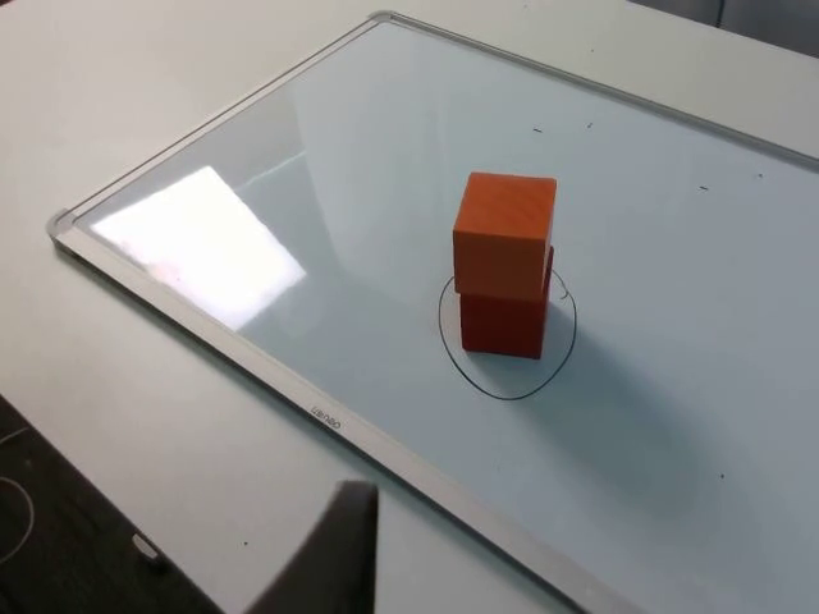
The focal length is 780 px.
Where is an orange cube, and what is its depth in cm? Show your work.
Position in the image: (502, 236)
Opposite edges: (495, 297), (508, 175)
Size in pixels = sqrt((508 - 495)**2 + (297 - 175)**2) = 123 px
Real size ~ 6.7 cm
Distance = focal length * real size / size in pixels = 780 * 6.7 / 123 = 42.5 cm
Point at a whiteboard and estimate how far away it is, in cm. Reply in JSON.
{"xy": [649, 485], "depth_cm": 41.8}
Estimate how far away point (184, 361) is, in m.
0.498
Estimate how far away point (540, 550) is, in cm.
39.9
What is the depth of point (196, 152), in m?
0.643
